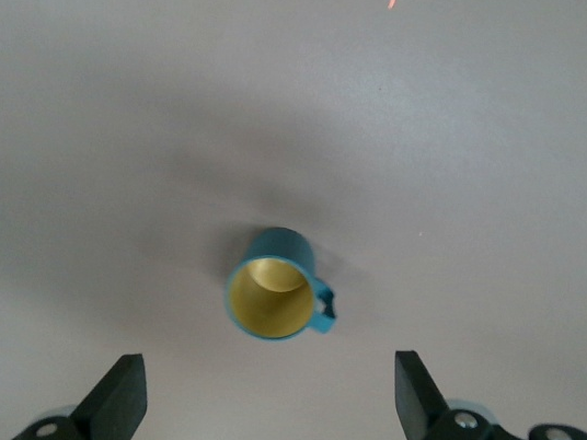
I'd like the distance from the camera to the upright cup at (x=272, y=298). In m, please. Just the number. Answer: 0.463
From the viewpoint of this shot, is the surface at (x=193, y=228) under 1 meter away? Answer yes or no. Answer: yes
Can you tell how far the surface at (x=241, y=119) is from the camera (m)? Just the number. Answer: 0.433
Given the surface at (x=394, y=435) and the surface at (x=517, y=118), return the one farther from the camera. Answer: surface at (x=394, y=435)
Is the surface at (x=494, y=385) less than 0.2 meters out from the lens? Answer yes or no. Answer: no
